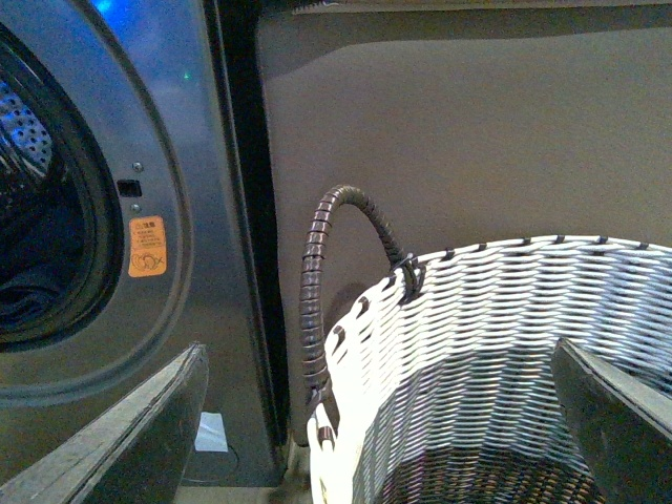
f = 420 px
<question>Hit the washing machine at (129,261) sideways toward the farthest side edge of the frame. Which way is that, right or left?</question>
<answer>Right.</answer>
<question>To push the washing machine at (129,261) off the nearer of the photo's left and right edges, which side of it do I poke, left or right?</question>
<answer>Right.</answer>
